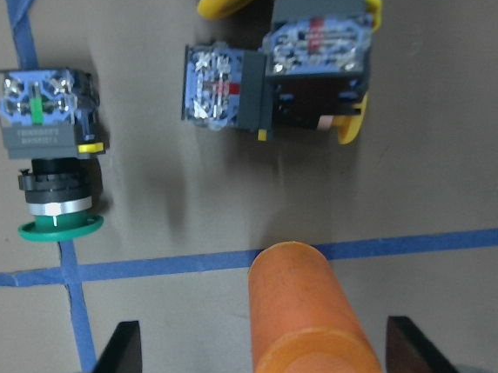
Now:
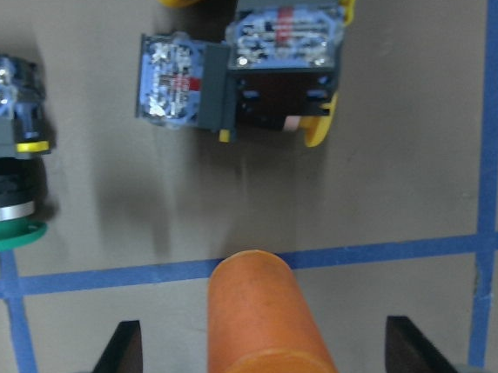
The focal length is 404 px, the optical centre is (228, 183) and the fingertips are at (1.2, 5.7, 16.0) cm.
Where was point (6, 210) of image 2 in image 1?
[68, 204]
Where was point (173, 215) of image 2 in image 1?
[214, 208]
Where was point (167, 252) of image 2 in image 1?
[210, 243]
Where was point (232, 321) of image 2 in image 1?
[273, 304]
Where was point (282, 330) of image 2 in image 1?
[321, 311]
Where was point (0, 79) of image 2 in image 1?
[63, 89]
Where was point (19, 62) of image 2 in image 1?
[77, 73]
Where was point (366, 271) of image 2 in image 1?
[401, 263]
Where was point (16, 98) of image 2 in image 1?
[77, 105]
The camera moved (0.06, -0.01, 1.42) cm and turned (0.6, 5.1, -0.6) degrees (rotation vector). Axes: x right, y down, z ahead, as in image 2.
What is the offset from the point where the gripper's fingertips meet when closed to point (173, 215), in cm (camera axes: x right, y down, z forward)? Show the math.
In image 1: (214, 208)
Lens distortion: small
Without the rotation = (214, 208) rotated by (-0.6, -5.1, 0.6) degrees = (177, 212)
Parallax in x = 177 - 173 = 4 px, too small to triangulate
Estimated depth ≈ 19.6 cm
Right of the camera = (x - centre x) · depth / focal length = (173 - 228) · 19.6 / 404 = -2.7 cm
Down from the camera = (y - centre y) · depth / focal length = (215 - 183) · 19.6 / 404 = 1.6 cm
From the fingertips = (right, down, depth) - fingertips = (-2.7, 1.6, 19.6) - (1.2, 5.7, 16.0) = (-3.9, -4.1, 3.6) cm
Is that point where the fingertips would close? no
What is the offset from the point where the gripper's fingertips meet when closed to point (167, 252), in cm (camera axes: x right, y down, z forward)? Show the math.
In image 1: (210, 243)
Lens distortion: small
Without the rotation = (210, 243) rotated by (-0.6, -5.1, 0.6) degrees = (173, 247)
Parallax in x = 173 - 167 = 6 px, too small to triangulate
Estimated depth ≈ 20.0 cm
Right of the camera = (x - centre x) · depth / focal length = (167 - 228) · 20.0 / 404 = -3.0 cm
Down from the camera = (y - centre y) · depth / focal length = (252 - 183) · 20.0 / 404 = 3.4 cm
From the fingertips = (right, down, depth) - fingertips = (-3.0, 3.4, 20.0) - (1.2, 5.7, 16.0) = (-4.2, -2.3, 4.0) cm
Is that point where the fingertips would close? no
